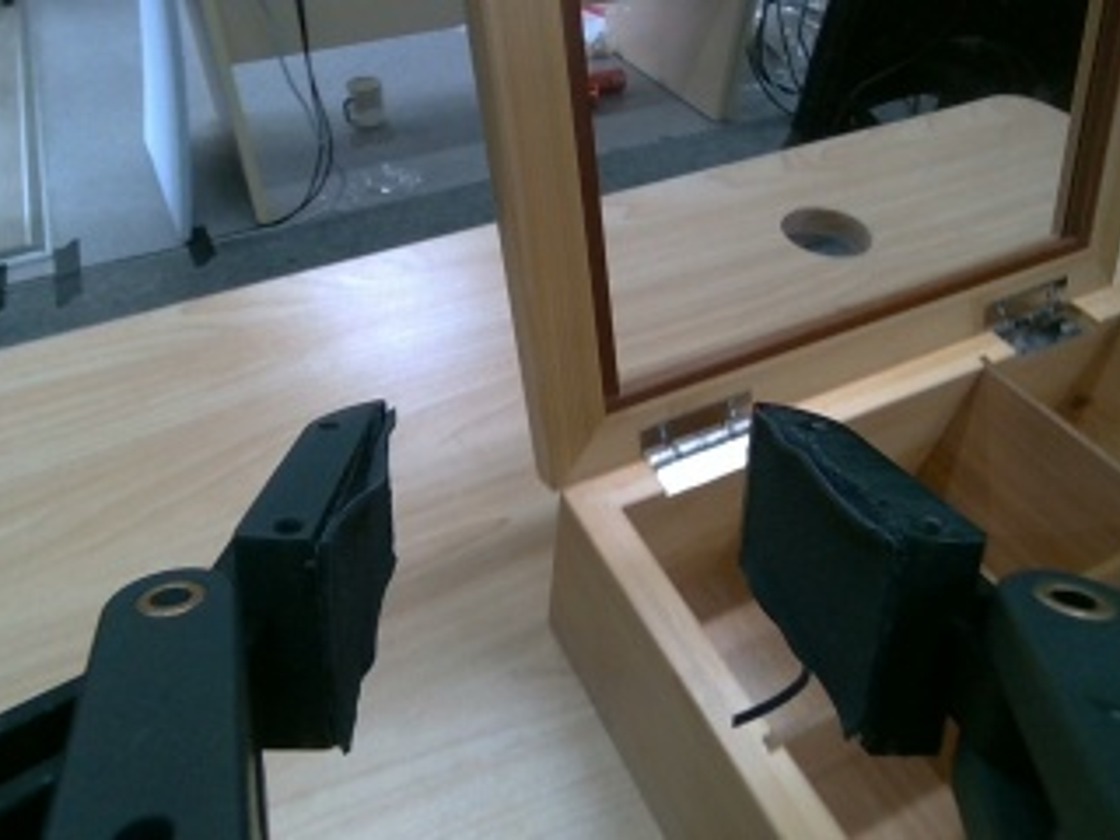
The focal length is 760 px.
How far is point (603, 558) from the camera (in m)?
0.19
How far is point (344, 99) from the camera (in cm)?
201.7
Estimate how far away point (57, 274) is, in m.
1.50
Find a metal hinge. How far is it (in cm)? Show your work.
Pixel: (1030, 320)
Endpoints: (1024, 291), (1044, 347)
Span in the image = sqrt((1044 - 1024)**2 + (347 - 291)**2) = 59 px
Actual span ~ 2.0 cm
Depth = focal length * actual span / span in the image = 760 * 2.0 / 59 = 25.8 cm
